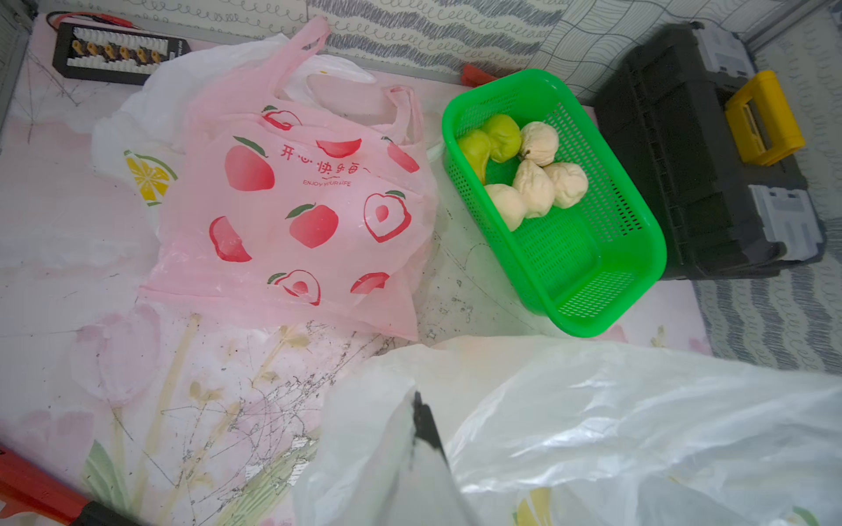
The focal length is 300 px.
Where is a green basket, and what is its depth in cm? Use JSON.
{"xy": [583, 258], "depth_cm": 54.1}
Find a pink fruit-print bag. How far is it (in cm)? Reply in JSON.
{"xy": [299, 211], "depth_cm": 35.1}
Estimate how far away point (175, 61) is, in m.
0.36
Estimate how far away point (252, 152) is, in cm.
34.8
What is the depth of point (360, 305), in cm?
34.0
